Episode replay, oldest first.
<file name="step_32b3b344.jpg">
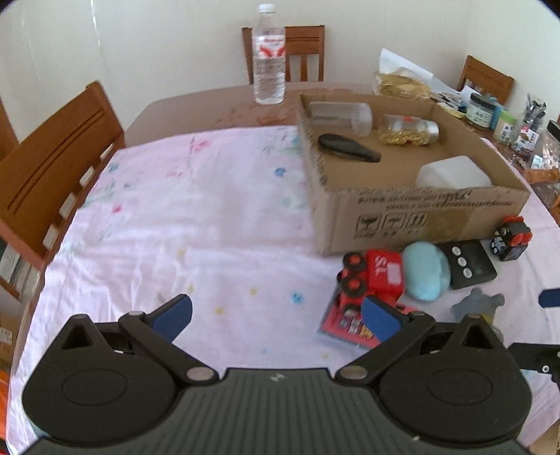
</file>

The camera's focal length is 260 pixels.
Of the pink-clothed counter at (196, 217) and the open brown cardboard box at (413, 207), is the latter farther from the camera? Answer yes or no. no
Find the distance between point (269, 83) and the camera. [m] 0.460
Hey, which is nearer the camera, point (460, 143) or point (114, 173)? point (460, 143)
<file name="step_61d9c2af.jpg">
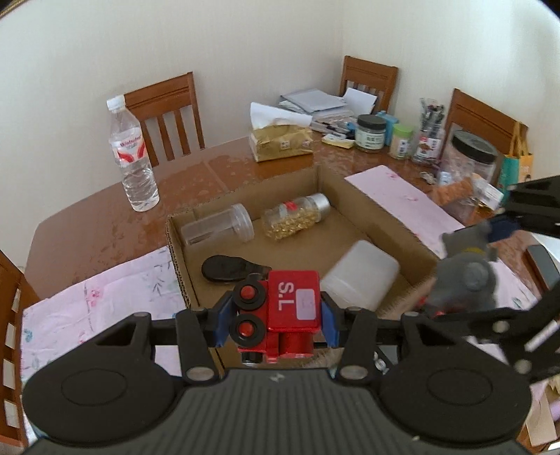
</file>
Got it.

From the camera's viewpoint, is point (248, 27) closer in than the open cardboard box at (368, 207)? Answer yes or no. no
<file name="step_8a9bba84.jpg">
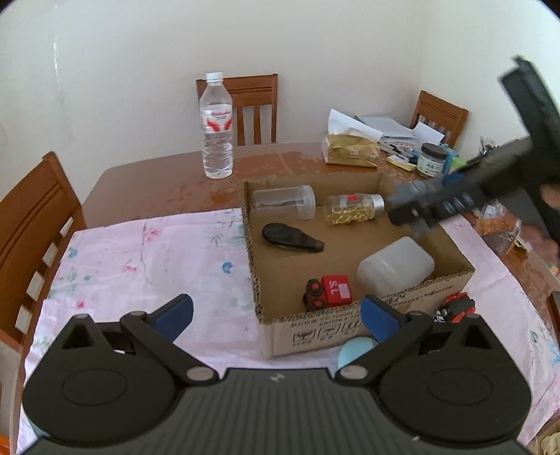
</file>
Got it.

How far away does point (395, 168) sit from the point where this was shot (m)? 0.601
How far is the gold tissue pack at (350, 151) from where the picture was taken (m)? 0.564
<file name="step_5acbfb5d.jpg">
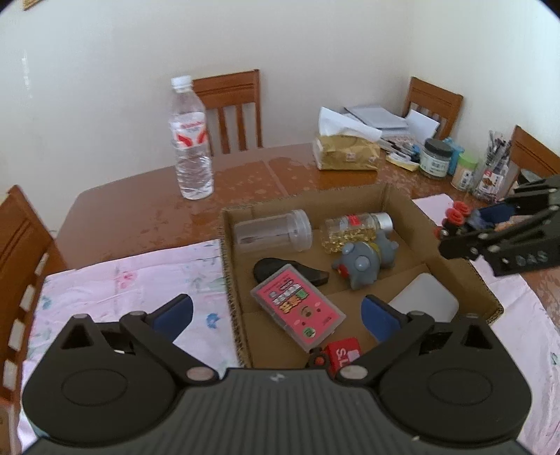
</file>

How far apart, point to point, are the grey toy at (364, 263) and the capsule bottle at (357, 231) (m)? 0.050
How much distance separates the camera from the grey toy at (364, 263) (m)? 0.270
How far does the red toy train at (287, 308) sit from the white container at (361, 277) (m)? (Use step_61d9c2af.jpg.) 0.149
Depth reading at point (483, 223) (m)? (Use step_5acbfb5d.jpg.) 0.176
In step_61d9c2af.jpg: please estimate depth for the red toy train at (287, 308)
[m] 0.132
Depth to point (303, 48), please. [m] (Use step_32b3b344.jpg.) 0.983
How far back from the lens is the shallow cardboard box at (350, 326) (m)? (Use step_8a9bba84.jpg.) 0.229
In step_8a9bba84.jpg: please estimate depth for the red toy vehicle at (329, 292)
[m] 0.261
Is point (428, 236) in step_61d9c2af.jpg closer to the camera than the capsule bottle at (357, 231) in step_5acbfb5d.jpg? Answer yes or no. no
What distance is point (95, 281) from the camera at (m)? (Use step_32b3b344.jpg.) 0.217
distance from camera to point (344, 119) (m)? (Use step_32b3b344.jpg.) 0.337
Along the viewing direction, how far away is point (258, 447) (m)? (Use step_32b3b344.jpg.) 0.036
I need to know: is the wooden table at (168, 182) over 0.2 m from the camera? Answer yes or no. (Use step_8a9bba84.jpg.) yes
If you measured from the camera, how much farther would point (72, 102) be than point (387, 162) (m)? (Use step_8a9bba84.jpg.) 0.256
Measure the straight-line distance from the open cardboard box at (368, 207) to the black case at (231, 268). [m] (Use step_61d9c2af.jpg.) 0.193
